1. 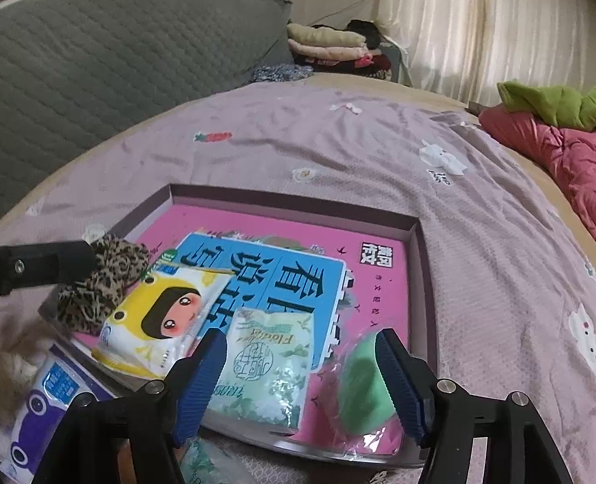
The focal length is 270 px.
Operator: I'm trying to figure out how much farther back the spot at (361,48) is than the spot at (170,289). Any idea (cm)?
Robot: 116.8 centimetres
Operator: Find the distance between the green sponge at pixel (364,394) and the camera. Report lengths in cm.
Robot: 11.5 centimetres
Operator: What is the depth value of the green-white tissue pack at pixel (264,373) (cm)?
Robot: 12.8 centimetres
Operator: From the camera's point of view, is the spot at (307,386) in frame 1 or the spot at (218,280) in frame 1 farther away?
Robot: the spot at (218,280) in frame 1
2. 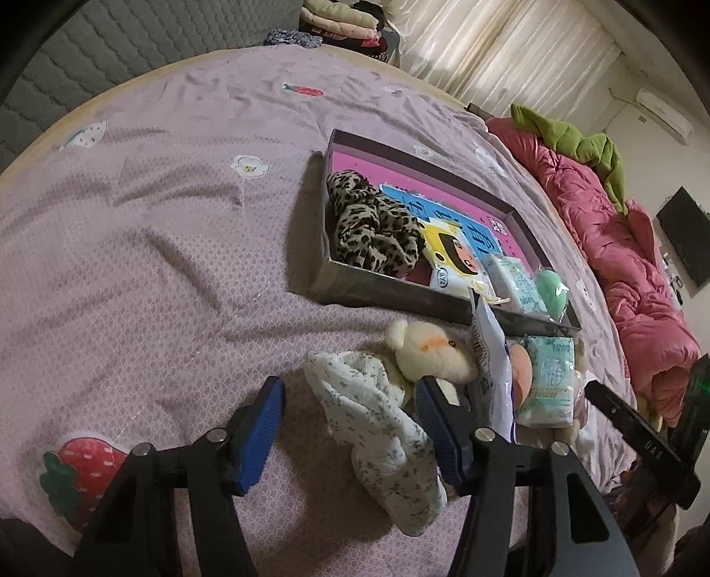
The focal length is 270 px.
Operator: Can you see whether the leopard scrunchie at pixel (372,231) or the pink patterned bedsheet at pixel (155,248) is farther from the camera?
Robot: the leopard scrunchie
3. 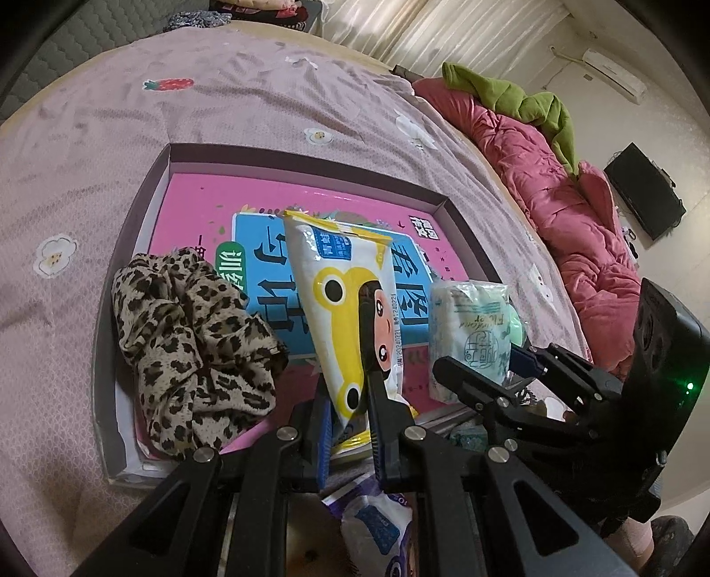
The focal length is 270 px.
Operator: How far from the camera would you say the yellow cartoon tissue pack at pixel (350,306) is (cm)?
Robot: 11.0 centimetres
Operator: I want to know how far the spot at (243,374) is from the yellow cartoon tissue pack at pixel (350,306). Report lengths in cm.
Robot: 5.2 centimetres
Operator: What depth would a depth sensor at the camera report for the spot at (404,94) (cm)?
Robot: 55.7 centimetres
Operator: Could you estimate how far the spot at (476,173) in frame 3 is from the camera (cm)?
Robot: 48.1 centimetres
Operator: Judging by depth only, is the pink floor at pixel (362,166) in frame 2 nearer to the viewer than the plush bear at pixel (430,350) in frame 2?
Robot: no
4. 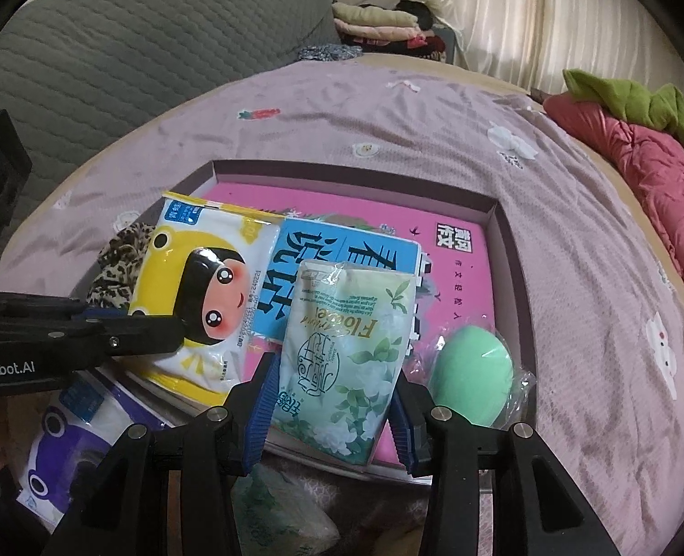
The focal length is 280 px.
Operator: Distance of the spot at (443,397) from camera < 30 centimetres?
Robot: yes
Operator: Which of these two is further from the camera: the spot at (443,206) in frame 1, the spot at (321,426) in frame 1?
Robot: the spot at (443,206) in frame 1
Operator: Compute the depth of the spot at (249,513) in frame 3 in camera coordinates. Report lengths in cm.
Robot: 4.6 centimetres
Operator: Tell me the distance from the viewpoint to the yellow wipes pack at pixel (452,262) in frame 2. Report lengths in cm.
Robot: 20.4 centimetres
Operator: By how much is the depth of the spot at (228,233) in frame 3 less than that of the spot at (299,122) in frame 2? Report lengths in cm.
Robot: 12.1 centimetres
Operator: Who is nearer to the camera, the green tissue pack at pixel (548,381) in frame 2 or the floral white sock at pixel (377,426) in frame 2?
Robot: the floral white sock
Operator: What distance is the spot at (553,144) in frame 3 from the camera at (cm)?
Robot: 66.9 centimetres
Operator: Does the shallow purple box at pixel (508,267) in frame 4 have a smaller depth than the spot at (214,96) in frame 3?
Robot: yes
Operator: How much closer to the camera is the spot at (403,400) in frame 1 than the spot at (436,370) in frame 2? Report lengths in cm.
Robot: 5.9 centimetres
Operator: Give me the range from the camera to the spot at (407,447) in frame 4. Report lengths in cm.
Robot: 6.9 centimetres
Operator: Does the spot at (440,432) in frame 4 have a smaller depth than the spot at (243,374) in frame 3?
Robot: yes
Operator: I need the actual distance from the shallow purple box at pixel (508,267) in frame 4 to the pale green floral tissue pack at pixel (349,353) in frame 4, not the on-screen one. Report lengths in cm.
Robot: 14.3 centimetres
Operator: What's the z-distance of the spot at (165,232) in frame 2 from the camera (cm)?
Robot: 12.6 centimetres
